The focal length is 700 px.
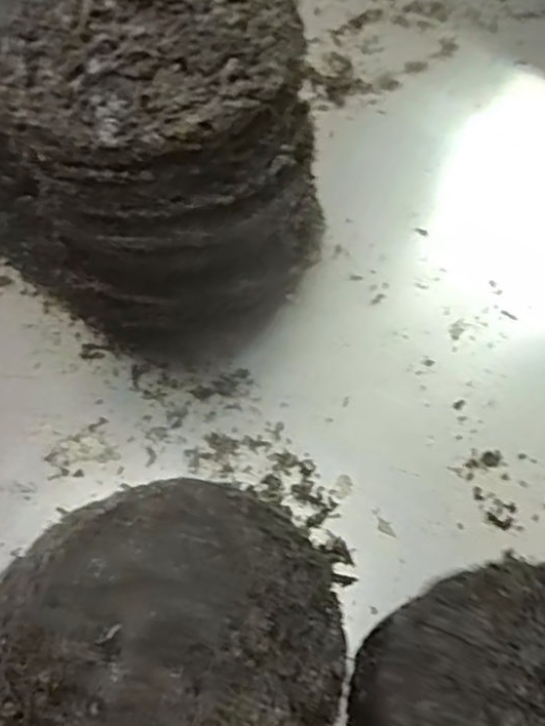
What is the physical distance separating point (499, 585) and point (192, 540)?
0.690 feet

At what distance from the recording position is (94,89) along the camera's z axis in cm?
46.9

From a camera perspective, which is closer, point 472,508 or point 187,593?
point 187,593

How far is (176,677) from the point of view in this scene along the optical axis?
349 mm

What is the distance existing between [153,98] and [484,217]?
377 mm

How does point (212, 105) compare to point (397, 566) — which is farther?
point (397, 566)

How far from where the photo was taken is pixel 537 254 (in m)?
0.69

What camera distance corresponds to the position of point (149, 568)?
36.1 cm

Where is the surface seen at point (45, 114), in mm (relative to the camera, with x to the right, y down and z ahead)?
(-141, -153, 456)

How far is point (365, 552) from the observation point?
53.1 centimetres

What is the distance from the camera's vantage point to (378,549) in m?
0.53

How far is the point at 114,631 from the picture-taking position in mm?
339

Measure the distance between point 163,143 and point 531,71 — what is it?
543 millimetres

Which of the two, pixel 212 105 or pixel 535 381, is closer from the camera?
pixel 212 105

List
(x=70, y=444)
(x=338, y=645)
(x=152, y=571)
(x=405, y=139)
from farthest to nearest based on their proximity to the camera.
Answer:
(x=405, y=139)
(x=70, y=444)
(x=338, y=645)
(x=152, y=571)

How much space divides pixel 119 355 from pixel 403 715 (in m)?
0.37

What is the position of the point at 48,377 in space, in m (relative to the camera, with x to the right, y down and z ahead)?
(-0.189, 0.014, 0.594)

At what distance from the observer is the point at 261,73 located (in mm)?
466

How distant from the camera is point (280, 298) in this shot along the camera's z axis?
0.64 m

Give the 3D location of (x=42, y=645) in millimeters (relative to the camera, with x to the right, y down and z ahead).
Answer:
(-109, 134, 318)

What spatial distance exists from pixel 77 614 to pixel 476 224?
0.54 metres

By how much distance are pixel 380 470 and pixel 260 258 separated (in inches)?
7.71

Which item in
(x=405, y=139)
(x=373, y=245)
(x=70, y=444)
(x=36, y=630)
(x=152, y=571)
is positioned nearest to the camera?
(x=36, y=630)
